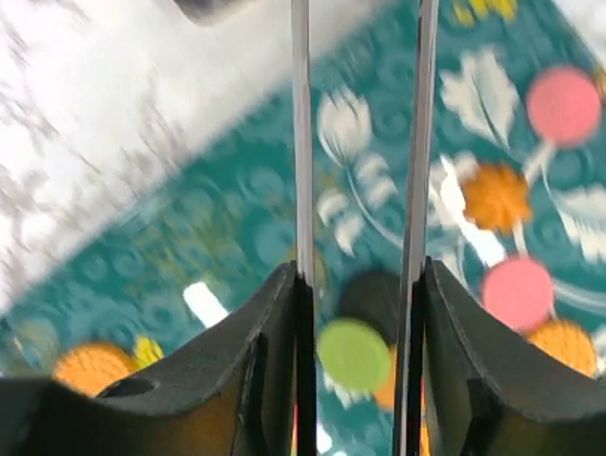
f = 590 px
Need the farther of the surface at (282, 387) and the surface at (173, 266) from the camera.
The surface at (173, 266)

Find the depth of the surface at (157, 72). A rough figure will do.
Approximately 35cm

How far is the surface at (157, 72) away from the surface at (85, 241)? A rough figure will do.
Approximately 11cm

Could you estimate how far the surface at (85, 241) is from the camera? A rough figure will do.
Approximately 35cm

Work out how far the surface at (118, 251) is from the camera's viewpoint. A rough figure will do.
Approximately 35cm

